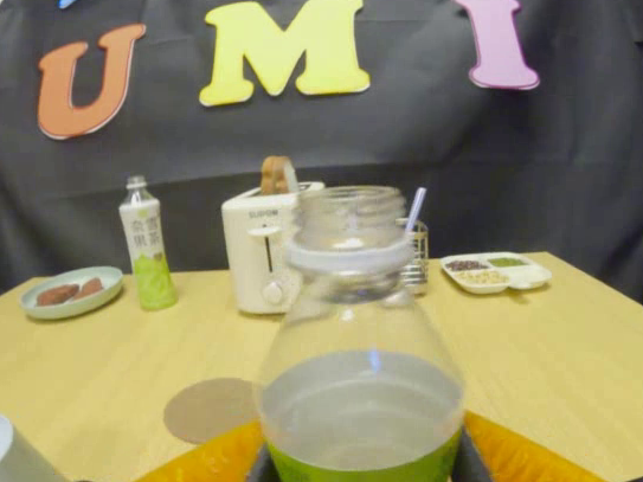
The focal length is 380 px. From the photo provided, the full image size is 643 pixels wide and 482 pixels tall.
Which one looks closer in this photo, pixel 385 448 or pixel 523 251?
pixel 385 448

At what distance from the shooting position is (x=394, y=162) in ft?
2.266

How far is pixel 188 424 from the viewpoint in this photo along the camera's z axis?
0.264 metres

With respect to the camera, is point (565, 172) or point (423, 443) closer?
point (423, 443)

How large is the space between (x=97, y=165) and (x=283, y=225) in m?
0.556

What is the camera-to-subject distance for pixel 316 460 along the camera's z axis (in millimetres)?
87

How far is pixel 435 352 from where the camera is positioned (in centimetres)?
9.8

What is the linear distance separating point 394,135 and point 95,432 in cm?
68.6

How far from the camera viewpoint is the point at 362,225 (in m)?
0.095

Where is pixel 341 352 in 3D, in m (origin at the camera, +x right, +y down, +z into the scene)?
(0.005, 0.033, 0.094)

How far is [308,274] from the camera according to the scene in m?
0.099

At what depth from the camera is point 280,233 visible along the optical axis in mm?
452

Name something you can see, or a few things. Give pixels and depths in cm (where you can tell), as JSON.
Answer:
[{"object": "divided tray", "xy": [496, 272], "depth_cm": 50.8}, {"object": "small capped bottle", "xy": [146, 245], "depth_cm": 50.1}, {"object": "white toaster", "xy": [261, 248], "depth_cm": 45.5}, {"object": "straw", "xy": [417, 206], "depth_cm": 56.8}, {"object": "round brown coaster", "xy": [209, 410], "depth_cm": 28.5}, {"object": "clear bottle", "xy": [360, 387]}]

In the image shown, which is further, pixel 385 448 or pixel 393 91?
pixel 393 91

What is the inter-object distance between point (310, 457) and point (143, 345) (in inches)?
15.43

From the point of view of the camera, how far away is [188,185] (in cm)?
72.0

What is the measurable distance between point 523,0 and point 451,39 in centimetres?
24.3

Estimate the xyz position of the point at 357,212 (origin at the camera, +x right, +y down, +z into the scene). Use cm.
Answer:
(0.9, -0.8, 9.6)
